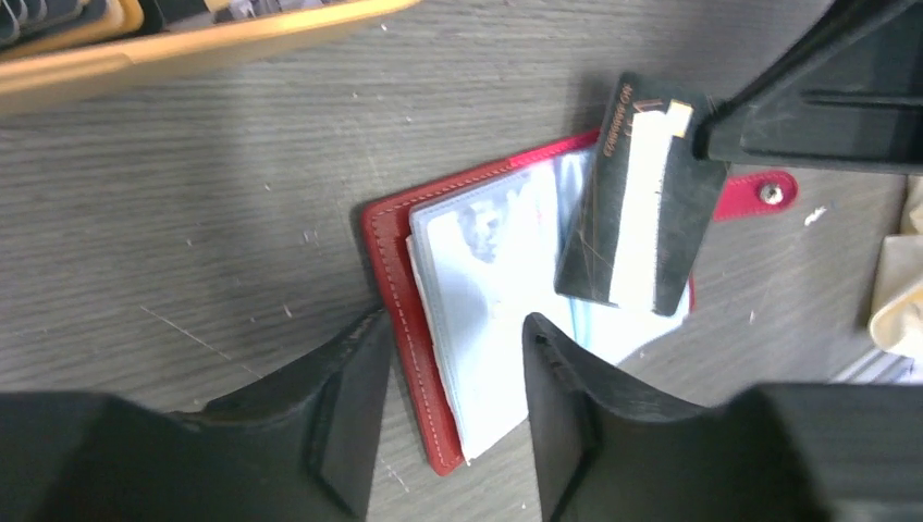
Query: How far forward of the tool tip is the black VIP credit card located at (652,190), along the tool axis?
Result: The black VIP credit card located at (652,190) is 5.0 centimetres ahead.
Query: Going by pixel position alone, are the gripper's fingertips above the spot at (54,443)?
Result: Yes.
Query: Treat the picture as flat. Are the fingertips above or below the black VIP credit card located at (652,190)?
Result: The fingertips appear below the black VIP credit card located at (652,190) in the picture.
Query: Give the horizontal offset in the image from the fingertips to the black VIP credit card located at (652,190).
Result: 7.3 centimetres right or so.
